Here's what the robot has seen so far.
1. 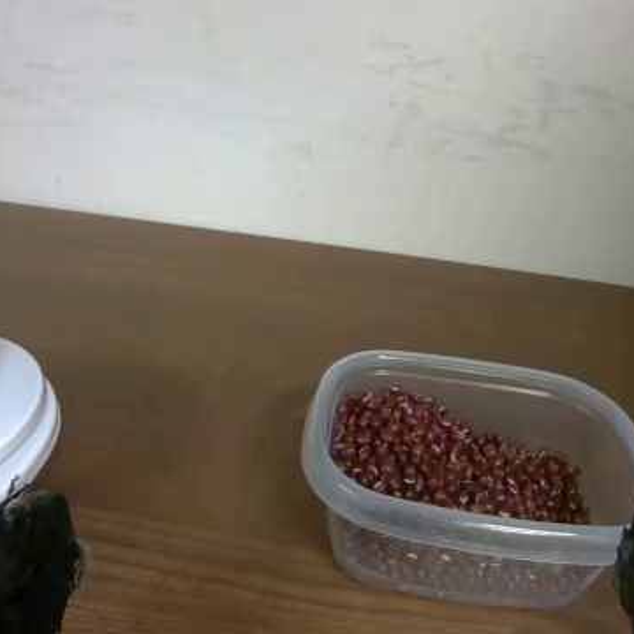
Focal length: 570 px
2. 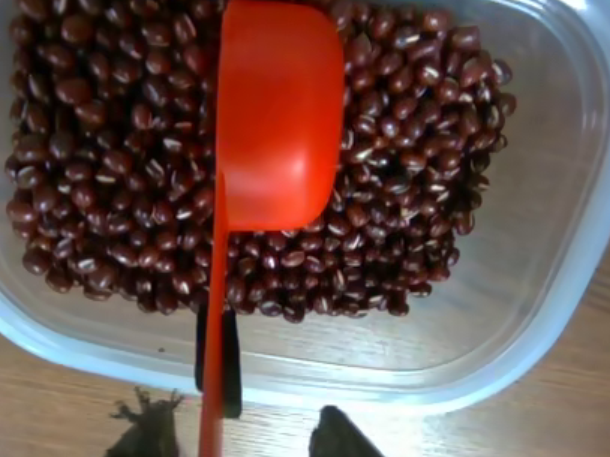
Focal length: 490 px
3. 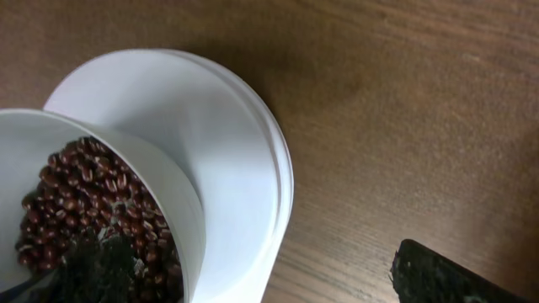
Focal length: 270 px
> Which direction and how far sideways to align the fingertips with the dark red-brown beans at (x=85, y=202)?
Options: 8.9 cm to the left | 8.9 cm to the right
8.9 cm to the left
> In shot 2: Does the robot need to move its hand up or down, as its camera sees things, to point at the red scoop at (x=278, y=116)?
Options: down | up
up
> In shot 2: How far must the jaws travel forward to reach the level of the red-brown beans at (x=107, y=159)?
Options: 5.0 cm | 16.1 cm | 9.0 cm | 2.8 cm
5.0 cm
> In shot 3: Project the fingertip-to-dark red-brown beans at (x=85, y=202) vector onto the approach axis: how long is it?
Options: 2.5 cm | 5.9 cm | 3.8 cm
3.8 cm
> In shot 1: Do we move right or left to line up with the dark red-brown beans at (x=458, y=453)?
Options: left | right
right
